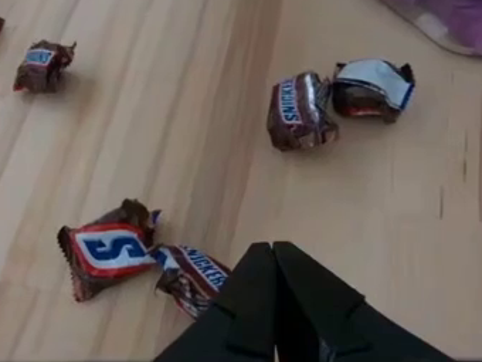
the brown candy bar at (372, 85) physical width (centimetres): 2.7
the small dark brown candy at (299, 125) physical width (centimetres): 2.9
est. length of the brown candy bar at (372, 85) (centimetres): 3.9
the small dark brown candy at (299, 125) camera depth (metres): 0.218
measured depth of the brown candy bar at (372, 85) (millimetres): 219
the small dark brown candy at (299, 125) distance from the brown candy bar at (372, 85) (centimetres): 4.0
